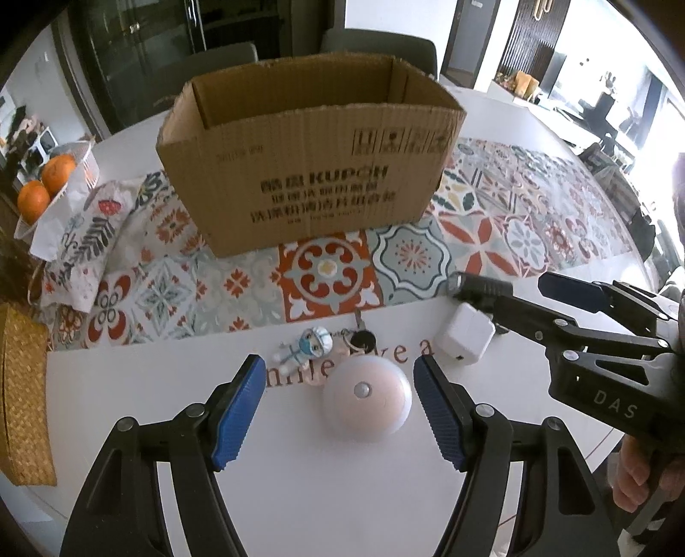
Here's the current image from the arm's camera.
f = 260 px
I want to know how far pixel (514, 477) is from the camera. Tell me briefly.
Close to 17.4 centimeters.

Find the depth of pixel (281, 227). Answer in a sentence.
It's about 24.0 centimeters away.

Work out which of pixel (307, 205) and pixel (535, 222) is closer to the camera. Tell me briefly.
Should be pixel (307, 205).

Which has more distance from the camera: pixel (431, 236) or pixel (405, 334)? Tell me briefly.
pixel (431, 236)

i need the depth for pixel (398, 107)
Tell me briefly.
Depth: 14.2 centimeters.

Distance from pixel (514, 477) to pixel (307, 205)? Tell me briefly.
About 34.0 centimeters.

